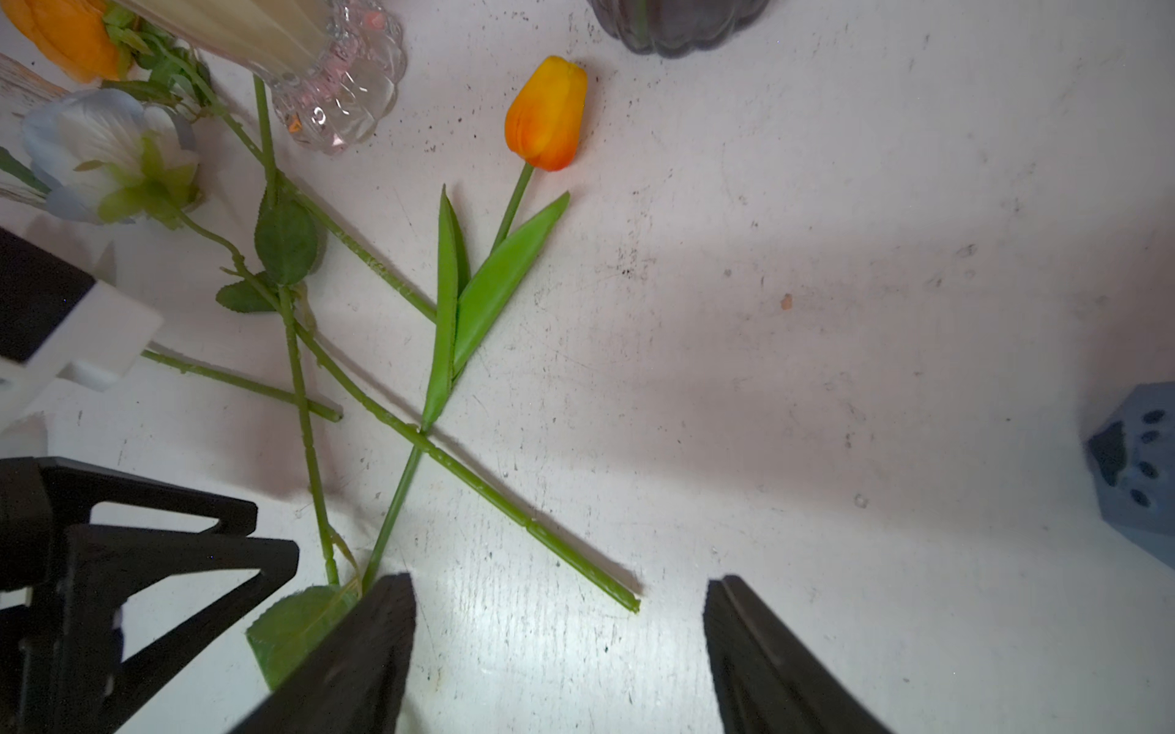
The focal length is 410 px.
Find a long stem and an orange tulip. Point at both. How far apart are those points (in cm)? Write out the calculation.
Long stem: pixel (181, 365), depth ≈ 27.5 cm
Orange tulip: pixel (544, 115), depth ≈ 18.5 cm
Offset across the image ≈ 26.9 cm
Depth offset = 27.5 − 18.5 = 9.0 cm
Straight-line distance = √(offset across the image² + depth offset²) = √(26.9² + 9.0²) = 28.4 cm
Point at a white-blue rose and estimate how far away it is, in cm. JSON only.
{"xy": [112, 151], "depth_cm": 24.7}
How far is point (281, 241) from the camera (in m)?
0.240
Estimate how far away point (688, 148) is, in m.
0.194
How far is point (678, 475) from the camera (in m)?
0.180
